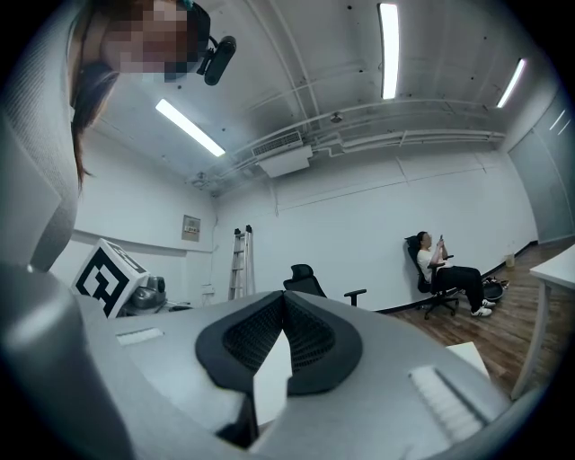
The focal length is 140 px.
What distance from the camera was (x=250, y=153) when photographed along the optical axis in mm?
2379

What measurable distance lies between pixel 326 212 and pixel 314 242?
521mm

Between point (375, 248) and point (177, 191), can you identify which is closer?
point (375, 248)

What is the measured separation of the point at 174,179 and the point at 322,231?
2.968 meters

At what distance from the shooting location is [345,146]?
5.850 feet

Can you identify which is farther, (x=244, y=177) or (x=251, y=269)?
(x=244, y=177)

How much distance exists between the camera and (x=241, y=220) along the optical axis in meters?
2.751

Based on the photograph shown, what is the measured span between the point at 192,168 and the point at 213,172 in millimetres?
440

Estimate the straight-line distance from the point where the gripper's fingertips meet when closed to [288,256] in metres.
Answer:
2.164

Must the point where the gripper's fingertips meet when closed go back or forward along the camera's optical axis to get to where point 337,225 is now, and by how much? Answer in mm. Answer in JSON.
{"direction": "forward", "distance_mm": 1940}

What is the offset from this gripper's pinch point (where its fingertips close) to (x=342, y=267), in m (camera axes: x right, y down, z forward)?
(0.845, 0.587, 1.766)

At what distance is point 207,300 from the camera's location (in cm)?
235.8

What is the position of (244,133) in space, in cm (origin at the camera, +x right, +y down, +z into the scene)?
(-70.7, -155.8, 203.3)

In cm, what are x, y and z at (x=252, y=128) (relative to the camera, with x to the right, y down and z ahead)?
(-57.3, -160.4, 198.5)

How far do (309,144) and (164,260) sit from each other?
309.0cm

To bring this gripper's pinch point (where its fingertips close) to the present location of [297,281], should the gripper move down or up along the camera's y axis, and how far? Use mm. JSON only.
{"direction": "down", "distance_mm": 515}

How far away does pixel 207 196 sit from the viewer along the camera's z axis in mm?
2941

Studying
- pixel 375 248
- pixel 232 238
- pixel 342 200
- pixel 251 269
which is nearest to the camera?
pixel 375 248

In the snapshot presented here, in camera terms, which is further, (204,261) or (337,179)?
(204,261)

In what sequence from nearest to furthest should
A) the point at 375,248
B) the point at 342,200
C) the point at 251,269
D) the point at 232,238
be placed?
the point at 375,248, the point at 342,200, the point at 251,269, the point at 232,238

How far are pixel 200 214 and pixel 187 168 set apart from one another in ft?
3.298

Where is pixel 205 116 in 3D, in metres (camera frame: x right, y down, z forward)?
(-1.225, -1.637, 1.559)

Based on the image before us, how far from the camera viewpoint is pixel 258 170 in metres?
2.779

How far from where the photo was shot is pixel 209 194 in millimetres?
3017

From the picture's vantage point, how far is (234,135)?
2021 millimetres

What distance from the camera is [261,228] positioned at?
8.291 ft

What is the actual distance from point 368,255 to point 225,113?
3.001m
